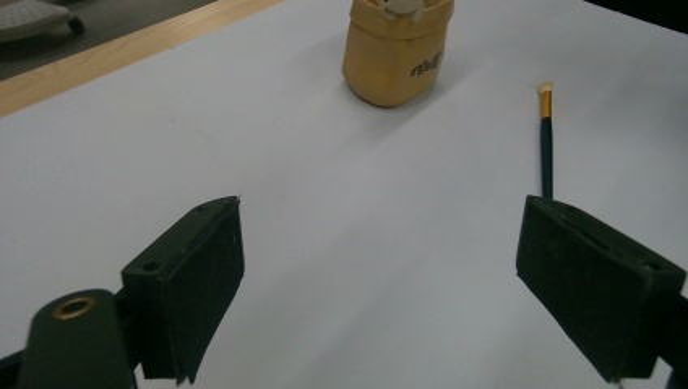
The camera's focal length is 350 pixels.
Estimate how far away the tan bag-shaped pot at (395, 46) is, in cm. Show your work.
True span ≈ 7.5 cm
Edges: (347, 43), (442, 57)
Span in the image = √((442 - 347)² + (57 - 43)²) = 96 px
Depth = focal length · true span / span in the image = 350 · 7.5 / 96 = 27.3 cm
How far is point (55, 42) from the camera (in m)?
1.400
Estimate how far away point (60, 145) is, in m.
0.266
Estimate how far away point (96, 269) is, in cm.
20.7
